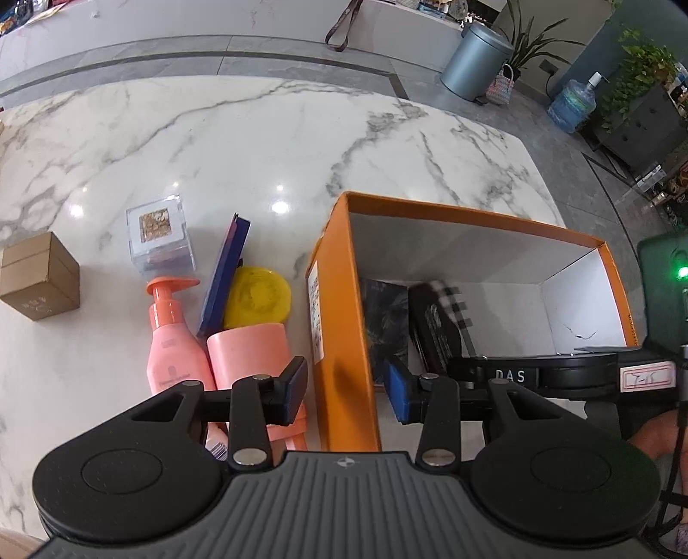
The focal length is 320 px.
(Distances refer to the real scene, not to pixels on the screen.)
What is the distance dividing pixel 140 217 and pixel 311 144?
0.201 m

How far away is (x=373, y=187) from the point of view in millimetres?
321

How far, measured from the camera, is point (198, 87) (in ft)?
1.055

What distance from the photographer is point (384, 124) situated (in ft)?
1.233

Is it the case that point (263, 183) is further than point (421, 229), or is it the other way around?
point (263, 183)

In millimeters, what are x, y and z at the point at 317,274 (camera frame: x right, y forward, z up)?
(-17, 206, 8)

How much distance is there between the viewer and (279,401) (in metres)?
0.096

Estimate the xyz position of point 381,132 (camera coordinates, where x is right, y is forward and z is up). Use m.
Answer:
(0.045, 0.366, 0.193)

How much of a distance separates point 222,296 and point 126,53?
1.488 metres

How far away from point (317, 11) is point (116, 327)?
147.6 centimetres

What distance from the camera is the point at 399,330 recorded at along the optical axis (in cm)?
20.5

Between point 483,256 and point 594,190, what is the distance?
75.47 inches

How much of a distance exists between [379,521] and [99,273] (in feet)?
0.882

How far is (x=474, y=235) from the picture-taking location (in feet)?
0.714

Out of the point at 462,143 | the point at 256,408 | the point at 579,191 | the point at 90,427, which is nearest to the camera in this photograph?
the point at 256,408

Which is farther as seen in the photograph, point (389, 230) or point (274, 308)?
point (274, 308)

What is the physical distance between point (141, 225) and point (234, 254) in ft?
0.241

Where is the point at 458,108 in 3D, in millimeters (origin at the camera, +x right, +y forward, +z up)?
(520, 1240, 821)

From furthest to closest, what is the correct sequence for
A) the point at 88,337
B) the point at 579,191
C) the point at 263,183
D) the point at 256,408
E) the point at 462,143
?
the point at 579,191, the point at 462,143, the point at 263,183, the point at 88,337, the point at 256,408

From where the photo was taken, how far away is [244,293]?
21.9 cm

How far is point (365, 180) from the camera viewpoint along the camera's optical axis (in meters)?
0.322

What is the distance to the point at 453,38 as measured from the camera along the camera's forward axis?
115.2cm
